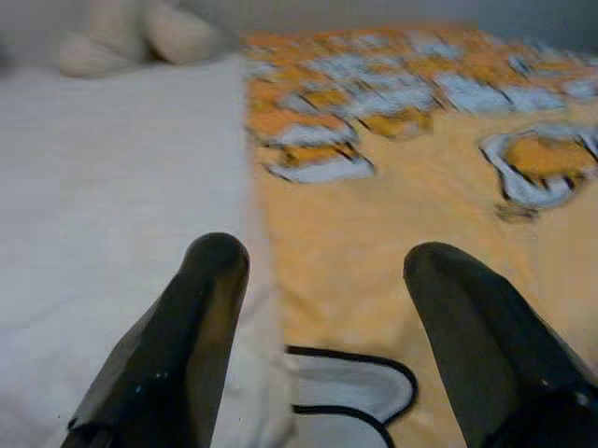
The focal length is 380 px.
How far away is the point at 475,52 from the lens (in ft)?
2.993

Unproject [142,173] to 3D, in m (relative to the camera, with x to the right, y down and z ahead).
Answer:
(-0.221, -0.071, 0.523)

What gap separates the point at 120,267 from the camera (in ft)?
1.194

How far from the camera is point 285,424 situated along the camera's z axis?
277 millimetres

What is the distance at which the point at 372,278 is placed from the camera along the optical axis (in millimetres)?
312

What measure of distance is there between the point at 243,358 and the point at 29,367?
0.163 metres

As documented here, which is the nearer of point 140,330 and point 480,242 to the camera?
point 140,330

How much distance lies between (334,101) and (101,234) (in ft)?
1.490

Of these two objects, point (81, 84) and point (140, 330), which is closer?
point (140, 330)

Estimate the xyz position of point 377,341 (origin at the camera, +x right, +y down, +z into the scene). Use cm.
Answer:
(5.6, 8.7, 28.3)

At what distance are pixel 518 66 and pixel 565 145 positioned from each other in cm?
42.0

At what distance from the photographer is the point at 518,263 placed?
31.5cm

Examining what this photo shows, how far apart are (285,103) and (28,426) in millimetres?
581

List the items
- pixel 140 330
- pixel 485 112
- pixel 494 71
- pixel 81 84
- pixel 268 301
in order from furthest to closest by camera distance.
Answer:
pixel 81 84 > pixel 494 71 > pixel 485 112 > pixel 268 301 > pixel 140 330

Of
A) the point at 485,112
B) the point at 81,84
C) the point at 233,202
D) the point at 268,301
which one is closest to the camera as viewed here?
the point at 268,301

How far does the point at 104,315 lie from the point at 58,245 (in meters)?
0.132

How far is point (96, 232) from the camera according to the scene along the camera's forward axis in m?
0.413

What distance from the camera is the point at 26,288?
34.8 cm

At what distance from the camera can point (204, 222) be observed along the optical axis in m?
0.415

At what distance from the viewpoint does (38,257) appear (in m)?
0.384

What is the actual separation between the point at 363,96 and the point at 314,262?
1.529 ft

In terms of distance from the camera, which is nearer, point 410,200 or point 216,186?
point 410,200

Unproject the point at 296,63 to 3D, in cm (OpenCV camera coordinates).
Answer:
(-1.4, -40.2, 94.5)
